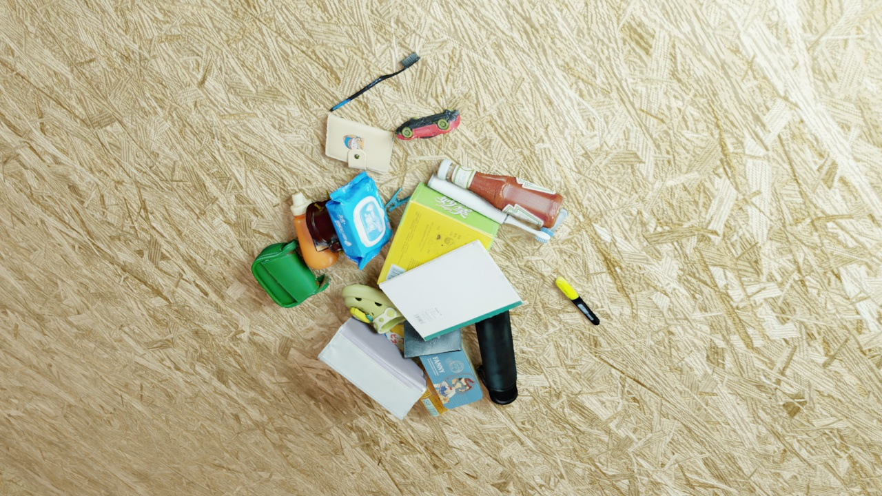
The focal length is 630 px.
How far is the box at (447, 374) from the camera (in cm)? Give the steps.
Edges: (441, 353), (465, 404)
True size across the line of sight ~ 11.4 cm
Size in pixels = sqrt((465 - 441)**2 + (404 - 353)**2) = 56 px
Depth = focal length * true size / size in pixels = 630 * 11.4 / 56 = 128.2 cm
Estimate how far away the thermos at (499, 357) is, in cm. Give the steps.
Edges: (490, 317), (501, 404)
True size across the line of sight ~ 17.0 cm
Size in pixels = sqrt((501 - 490)**2 + (404 - 317)**2) = 88 px
Depth = focal length * true size / size in pixels = 630 * 17.0 / 88 = 121.7 cm
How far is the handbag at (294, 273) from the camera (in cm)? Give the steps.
Edges: (265, 247), (307, 298)
True size across the line of sight ~ 13.1 cm
Size in pixels = sqrt((307 - 265)**2 + (298 - 247)**2) = 66 px
Depth = focal length * true size / size in pixels = 630 * 13.1 / 66 = 125.0 cm
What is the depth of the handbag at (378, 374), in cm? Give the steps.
Edges: (334, 334), (420, 398)
True size across the line of sight ~ 20.5 cm
Size in pixels = sqrt((420 - 334)**2 + (398 - 334)**2) = 107 px
Depth = focal length * true size / size in pixels = 630 * 20.5 / 107 = 120.7 cm
